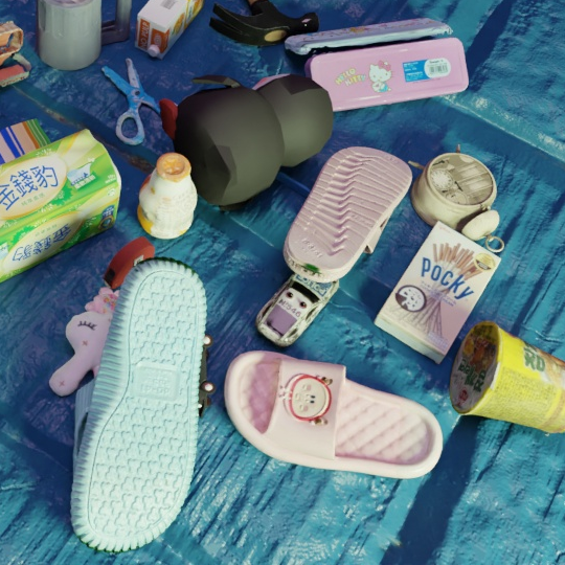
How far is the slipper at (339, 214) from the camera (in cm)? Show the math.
Opposite edges: (382, 150), (306, 278)
True span across the line of sight ~ 16.6 cm
Span in the image = sqrt((382 - 306)**2 + (278 - 150)**2) = 149 px
Focal length ~ 960 px
Depth = focal length * true span / span in the image = 960 * 16.6 / 149 = 107.0 cm
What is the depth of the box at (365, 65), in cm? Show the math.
Opposite edges: (306, 75), (464, 51)
True span across the line of sight ~ 20.4 cm
Span in the image = sqrt((464 - 306)**2 + (75 - 51)**2) = 160 px
Depth = focal length * true span / span in the image = 960 * 20.4 / 160 = 122.4 cm
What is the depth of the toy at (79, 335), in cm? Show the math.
Opposite edges: (102, 287), (68, 395)
True span across the line of sight ~ 11.5 cm
Span in the image = sqrt((102 - 68)**2 + (395 - 287)**2) = 113 px
Depth = focal length * true span / span in the image = 960 * 11.5 / 113 = 97.7 cm
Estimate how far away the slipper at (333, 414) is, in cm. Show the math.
Opposite edges: (224, 396), (442, 438)
True span across the line of sight ~ 21.8 cm
Span in the image = sqrt((442 - 224)**2 + (438 - 396)**2) = 222 px
Depth = focal length * true span / span in the image = 960 * 21.8 / 222 = 94.3 cm
